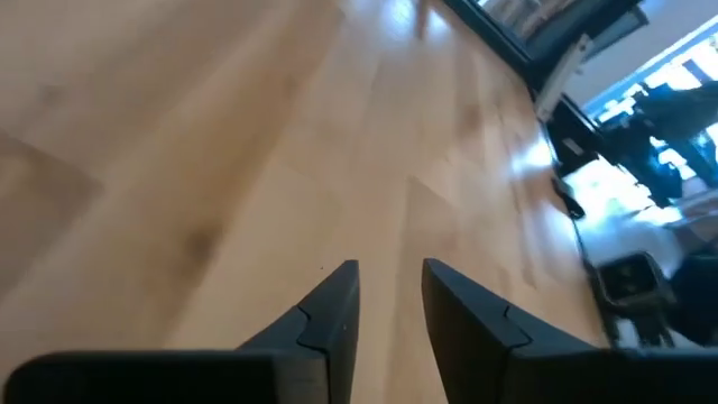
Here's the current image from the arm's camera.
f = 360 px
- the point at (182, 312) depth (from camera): 12.4 centimetres
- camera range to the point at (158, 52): 17.5 centimetres
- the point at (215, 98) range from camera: 18.3 centimetres
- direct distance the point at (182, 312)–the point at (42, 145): 7.5 centimetres
